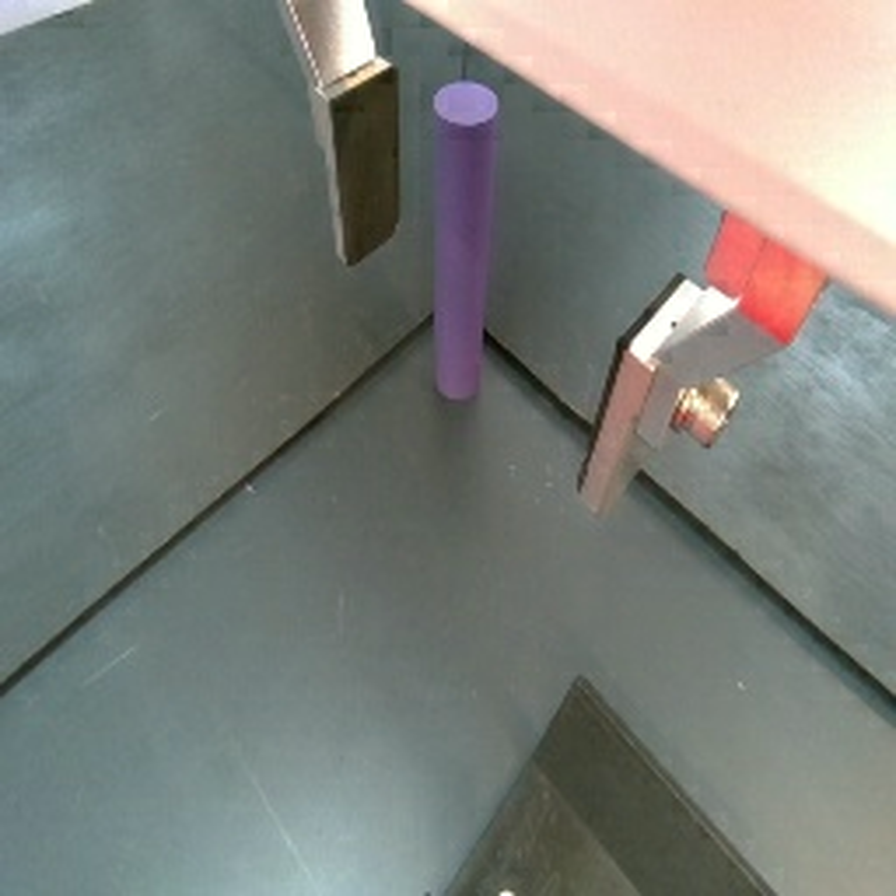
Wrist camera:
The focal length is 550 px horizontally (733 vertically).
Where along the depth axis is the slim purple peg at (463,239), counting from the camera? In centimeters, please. 30 cm.
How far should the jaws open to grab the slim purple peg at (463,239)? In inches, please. 1 in.
